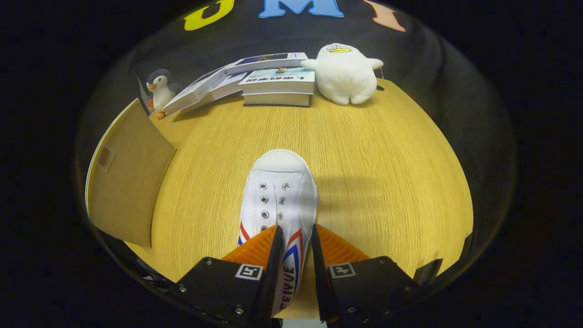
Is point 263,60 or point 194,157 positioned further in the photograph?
point 263,60

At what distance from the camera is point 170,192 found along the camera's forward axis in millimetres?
217

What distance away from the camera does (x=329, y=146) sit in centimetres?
24.6

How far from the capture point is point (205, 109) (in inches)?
13.48

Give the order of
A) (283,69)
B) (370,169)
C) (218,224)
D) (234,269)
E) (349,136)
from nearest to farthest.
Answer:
(234,269)
(218,224)
(370,169)
(349,136)
(283,69)

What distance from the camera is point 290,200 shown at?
0.148 meters

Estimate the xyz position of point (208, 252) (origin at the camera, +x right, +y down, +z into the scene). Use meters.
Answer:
(-0.129, 0.140, 0.160)

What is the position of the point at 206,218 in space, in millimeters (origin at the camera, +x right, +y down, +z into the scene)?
(-137, 87, 189)

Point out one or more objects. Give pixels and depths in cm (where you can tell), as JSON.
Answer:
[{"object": "small grey-and-white plush penguin", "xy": [159, 91]}, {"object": "storage box", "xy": [125, 182]}, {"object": "round white plush duck", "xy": [344, 73], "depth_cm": 23.9}]

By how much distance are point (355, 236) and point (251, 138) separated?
0.253 meters

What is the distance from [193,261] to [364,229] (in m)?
0.268

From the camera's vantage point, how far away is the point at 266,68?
0.317 meters

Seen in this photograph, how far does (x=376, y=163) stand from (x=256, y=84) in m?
0.297

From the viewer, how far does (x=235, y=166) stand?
9.32 inches

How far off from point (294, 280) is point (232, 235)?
0.113 m

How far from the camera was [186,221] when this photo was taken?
185mm

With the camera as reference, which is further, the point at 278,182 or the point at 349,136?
the point at 349,136

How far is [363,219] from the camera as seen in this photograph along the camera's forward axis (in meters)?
0.181
